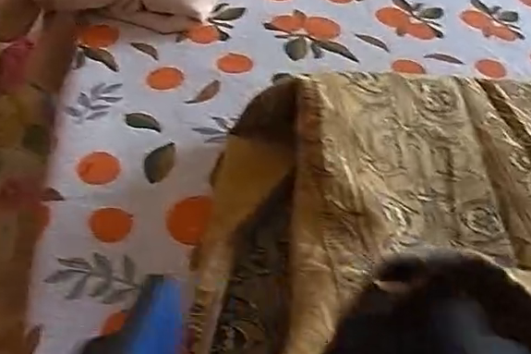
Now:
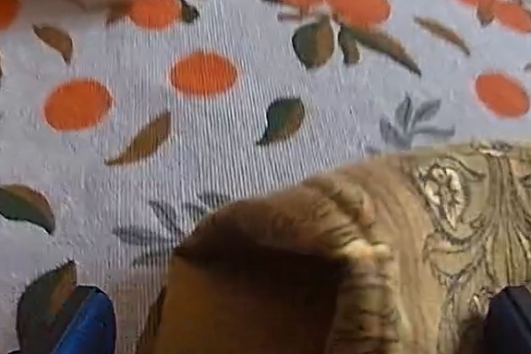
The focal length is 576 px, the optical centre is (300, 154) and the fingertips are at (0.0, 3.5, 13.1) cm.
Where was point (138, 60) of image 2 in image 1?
[197, 57]
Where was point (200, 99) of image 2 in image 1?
[234, 74]
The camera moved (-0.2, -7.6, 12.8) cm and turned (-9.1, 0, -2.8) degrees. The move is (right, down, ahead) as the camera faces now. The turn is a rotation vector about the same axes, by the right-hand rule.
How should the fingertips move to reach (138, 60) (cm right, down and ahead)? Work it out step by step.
In image 1: (197, 57)
Lens distortion: small
Without the rotation = (197, 57) rotated by (9.1, 0, 2.8) degrees = (200, -46)
Parallax in y = -46 − 60 = -106 px
Pixels from centre = -46 − 154 = -200 px
Depth = (focal length × move down − pixels from centre × move ahead) ÷ parallax = (576 × (-7.6) − (-200) × 12.8) ÷ (-106) = (-4377.6 − (-2560)) ÷ (-106) = -1817.6 ÷ (-106) = 17.1 cm
Right of the camera ≈ -5.0 cm
Down from the camera ≈ -2.9 cm
Offset = (right, down, depth) − fingertips = (-5.0, -2.9, 17.1) − (0.0, 3.5, 13.1) = (-5.0, -6.4, 4.0) cm
If I closed now, would that point be between the fingertips? no
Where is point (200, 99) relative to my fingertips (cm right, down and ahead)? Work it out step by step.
In image 1: (234, 74)
Lens distortion: small
Without the rotation = (234, 74) rotated by (9.1, 0, 2.8) degrees = (238, -25)
Parallax in y = -25 − 99 = -124 px
Pixels from centre = -25 − 154 = -179 px
Depth = (focal length × move down − pixels from centre × move ahead) ÷ parallax = (576 × (-7.6) − (-179) × 12.8) ÷ (-124) = (-4377.6 − (-2291.2)) ÷ (-124) = -2086.4 ÷ (-124) = 16.8 cm
Right of the camera = (x − centre x) × depth ÷ focal length = (200 − 300) × 16.8 ÷ 576 = -2.9 cm
Down from the camera = (y − centre y) × depth ÷ focal length = (99 − 154) × 16.8 ÷ 576 = -1.6 cm
Offset = (right, down, depth) − fingertips = (-2.9, -1.6, 16.8) − (0.0, 3.5, 13.1) = (-2.9, -5.1, 3.7) cm
If I closed now, would that point be between the fingertips? no
